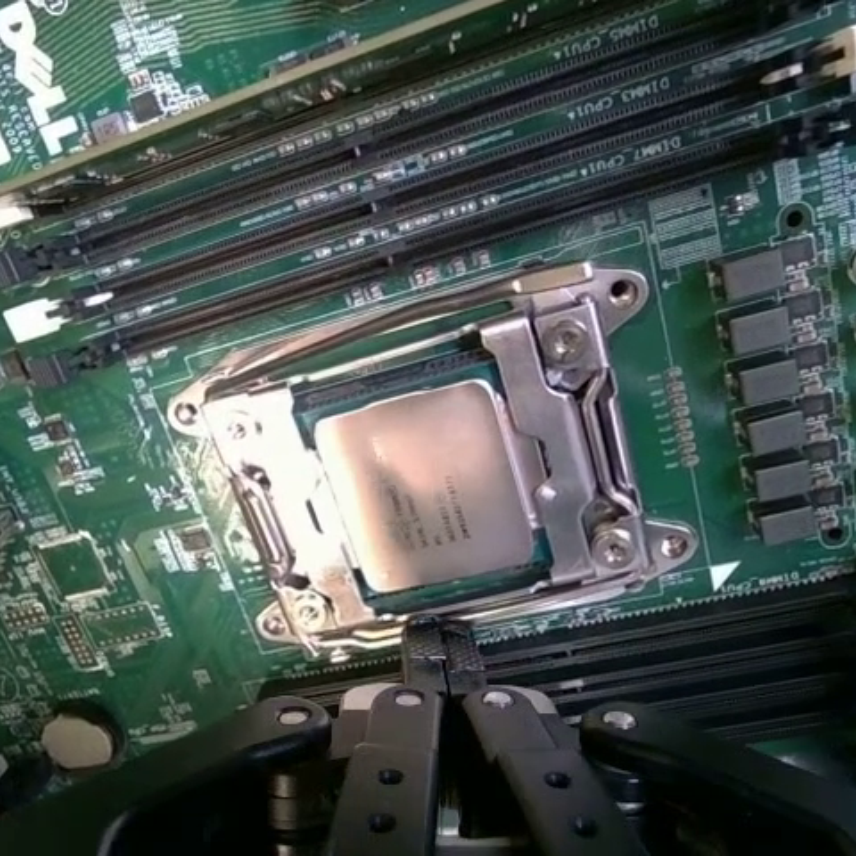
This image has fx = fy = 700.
Q1. Ignore everything else; how wide is the cpu located at [425, 493] (inches)?
A1. 1.5

Q2. Nearer to camera: the green motherboard located at [43, 518], or the cpu located at [425, 493]?
A2. cpu

Q3. Give an estimate of the distance between the green motherboard located at [43, 518] and the cpu located at [425, 493]. Answer in inches.
A3. 3.8

